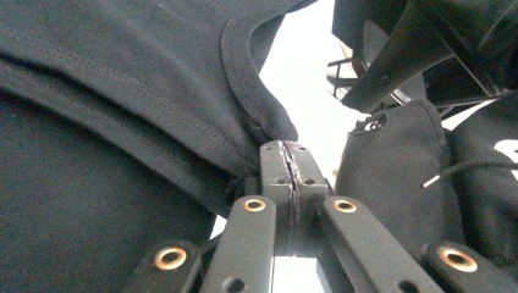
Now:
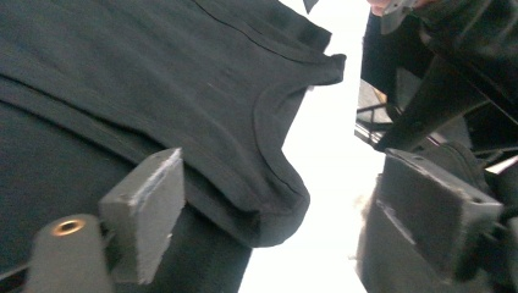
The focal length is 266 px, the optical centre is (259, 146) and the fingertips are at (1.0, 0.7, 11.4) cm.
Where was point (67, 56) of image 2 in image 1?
out of view
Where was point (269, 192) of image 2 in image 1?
[245, 139]
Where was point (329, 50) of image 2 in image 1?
out of view
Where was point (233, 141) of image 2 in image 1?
[195, 77]
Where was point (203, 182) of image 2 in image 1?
[152, 131]
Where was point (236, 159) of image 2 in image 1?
[199, 100]
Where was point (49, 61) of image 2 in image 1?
out of view
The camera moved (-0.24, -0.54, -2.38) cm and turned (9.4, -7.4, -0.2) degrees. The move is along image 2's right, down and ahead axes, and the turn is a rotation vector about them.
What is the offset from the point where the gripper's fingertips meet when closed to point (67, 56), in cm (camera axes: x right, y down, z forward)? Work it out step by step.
Same point in image 1: out of view, so can't triangulate
Estimated depth ≈ 16.0 cm
Right of the camera = (x − centre x) × depth ÷ focal length = (67 − 259) × 16.0 ÷ 266 = -11.5 cm
Down from the camera = (y − centre y) × depth ÷ focal length = (56 − 146) × 16.0 ÷ 266 = -5.4 cm
Offset = (right, down, depth) − fingertips = (-11.5, -5.4, 16.0) − (1.0, 0.7, 11.4) = (-12.5, -6.1, 4.6) cm
Is that point where the fingertips would close? no
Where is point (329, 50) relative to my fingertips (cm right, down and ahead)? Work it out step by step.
Same point in image 1: out of view, so can't triangulate
Estimated depth ≈ 32.3 cm
Right of the camera = (x − centre x) × depth ÷ focal length = (329 − 259) × 32.3 ÷ 266 = 8.5 cm
Down from the camera = (y − centre y) × depth ÷ focal length = (50 − 146) × 32.3 ÷ 266 = -11.7 cm
Offset = (right, down, depth) − fingertips = (8.5, -11.7, 32.3) − (1.0, 0.7, 11.4) = (7.5, -12.4, 20.9) cm
Is that point where the fingertips would close? no
